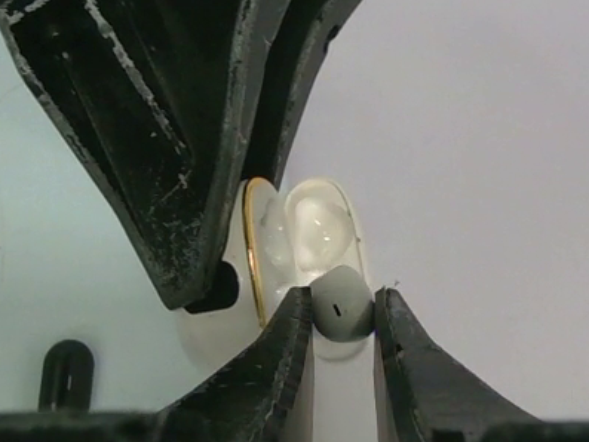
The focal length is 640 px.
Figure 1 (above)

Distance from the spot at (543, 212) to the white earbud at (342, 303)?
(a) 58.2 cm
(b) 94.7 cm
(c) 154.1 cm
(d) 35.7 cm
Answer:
(a)
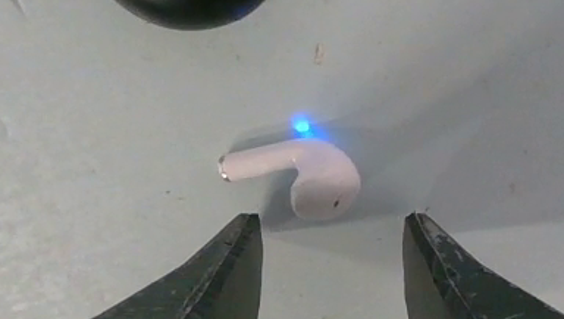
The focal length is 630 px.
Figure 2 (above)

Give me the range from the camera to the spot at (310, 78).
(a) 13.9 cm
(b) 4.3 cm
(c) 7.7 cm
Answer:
(a)
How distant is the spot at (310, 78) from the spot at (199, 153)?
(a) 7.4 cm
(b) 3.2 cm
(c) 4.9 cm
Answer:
(b)
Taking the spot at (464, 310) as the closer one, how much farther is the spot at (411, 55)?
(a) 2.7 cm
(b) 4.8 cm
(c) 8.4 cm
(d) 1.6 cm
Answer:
(b)
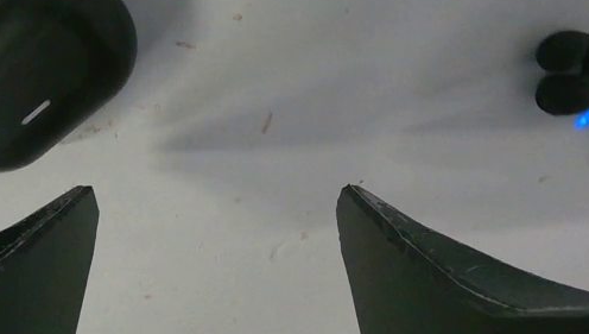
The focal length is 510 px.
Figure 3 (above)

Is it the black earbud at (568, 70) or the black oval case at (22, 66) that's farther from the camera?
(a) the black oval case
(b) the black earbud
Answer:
(b)
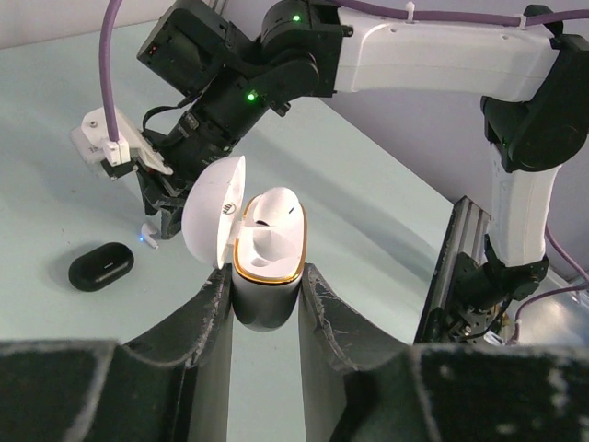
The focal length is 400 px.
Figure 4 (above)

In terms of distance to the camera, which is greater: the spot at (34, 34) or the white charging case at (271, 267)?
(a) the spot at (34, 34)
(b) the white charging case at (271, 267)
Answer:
(a)
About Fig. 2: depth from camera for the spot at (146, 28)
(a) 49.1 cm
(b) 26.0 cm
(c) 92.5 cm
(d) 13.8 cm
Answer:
(d)
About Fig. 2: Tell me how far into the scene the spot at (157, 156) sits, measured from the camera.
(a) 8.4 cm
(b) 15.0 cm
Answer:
(b)
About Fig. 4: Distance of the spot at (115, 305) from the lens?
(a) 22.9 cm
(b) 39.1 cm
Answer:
(b)
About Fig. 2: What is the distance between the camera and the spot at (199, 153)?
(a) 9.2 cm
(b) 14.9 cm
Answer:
(b)
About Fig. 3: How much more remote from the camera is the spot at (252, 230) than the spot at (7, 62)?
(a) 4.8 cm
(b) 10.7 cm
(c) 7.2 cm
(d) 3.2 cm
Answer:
(c)
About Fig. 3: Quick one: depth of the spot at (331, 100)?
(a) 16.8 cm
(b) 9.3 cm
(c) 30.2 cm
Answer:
(a)
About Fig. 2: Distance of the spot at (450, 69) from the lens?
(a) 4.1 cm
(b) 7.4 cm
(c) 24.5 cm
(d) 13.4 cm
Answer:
(d)
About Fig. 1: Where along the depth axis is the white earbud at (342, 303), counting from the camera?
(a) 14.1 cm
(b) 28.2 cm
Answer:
(a)
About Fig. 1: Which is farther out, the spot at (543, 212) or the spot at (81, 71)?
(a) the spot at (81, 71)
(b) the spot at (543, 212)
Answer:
(b)
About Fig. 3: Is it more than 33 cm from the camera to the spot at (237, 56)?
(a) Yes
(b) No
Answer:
(b)
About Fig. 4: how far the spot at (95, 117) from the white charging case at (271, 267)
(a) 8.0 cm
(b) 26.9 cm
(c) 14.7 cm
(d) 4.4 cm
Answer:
(b)
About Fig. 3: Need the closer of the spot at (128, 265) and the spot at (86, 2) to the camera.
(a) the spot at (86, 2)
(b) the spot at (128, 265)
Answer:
(a)
